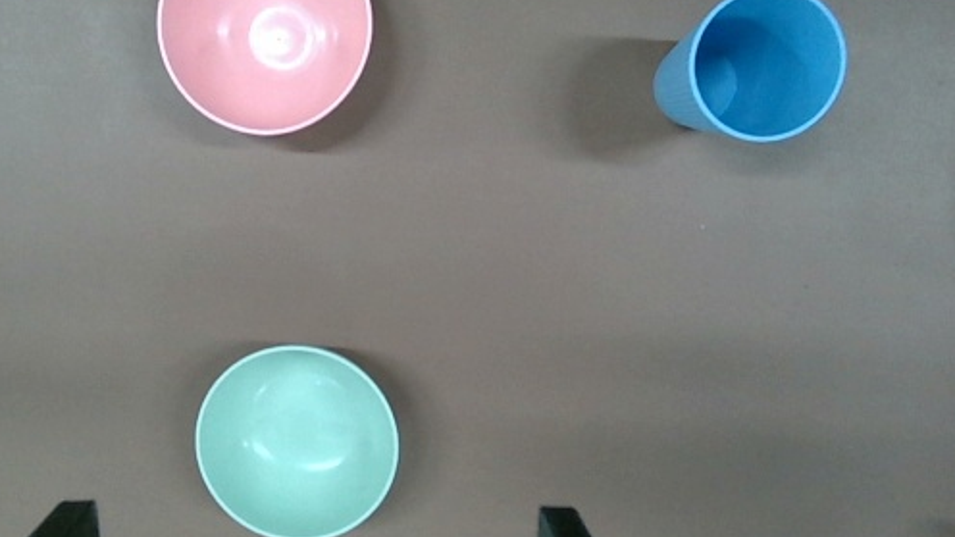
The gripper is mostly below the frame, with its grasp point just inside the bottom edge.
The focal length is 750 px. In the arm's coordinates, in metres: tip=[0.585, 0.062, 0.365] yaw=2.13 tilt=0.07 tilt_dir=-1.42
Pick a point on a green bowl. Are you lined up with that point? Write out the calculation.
Green bowl: at (295, 435)
Going straight down, the gripper lands at: (389, 290)
Error right in the picture ≈ -0.070 m
Error up in the picture ≈ -0.106 m
Picture right, in the arm's axes = (cos(yaw), sin(yaw)) = (cos(2.13), sin(2.13)) = (-0.531, 0.848)
Picture up, in the arm's axes = (-sin(yaw), cos(yaw)) = (-0.848, -0.531)
Move = error right × picture right + error up × picture up = -0.070 × (-0.531, 0.848) + (-0.106) × (-0.848, -0.531) = (0.127, -0.003) m
Target = tip + move = (0.585, 0.062) + (0.127, -0.003) = (0.712, 0.059) m
Length of the move = √(0.127² + (-0.003)²) = 0.127 m
Lined up (within 0.02 m)? 0.127 ≥ 0.02, so no
